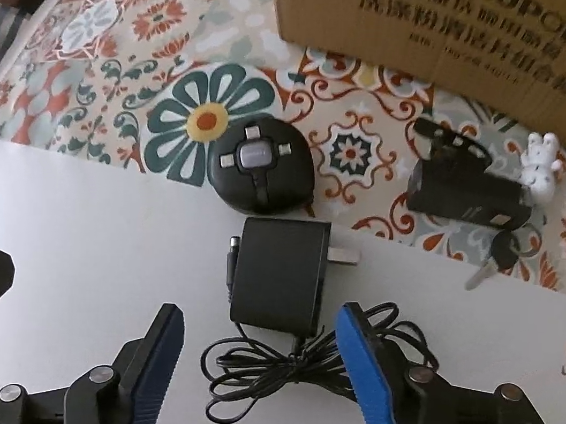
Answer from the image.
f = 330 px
A person stands opposite the camera, facing it. Is 'reach right from the key at [494, 262]' the right advice for getting the black power adapter?
1. no 2. yes
=> 2
From the camera's spot, on which side of the key at [494, 262] should I tell someone to look for the black power adapter, right or left?
1. right 2. left
=> 2
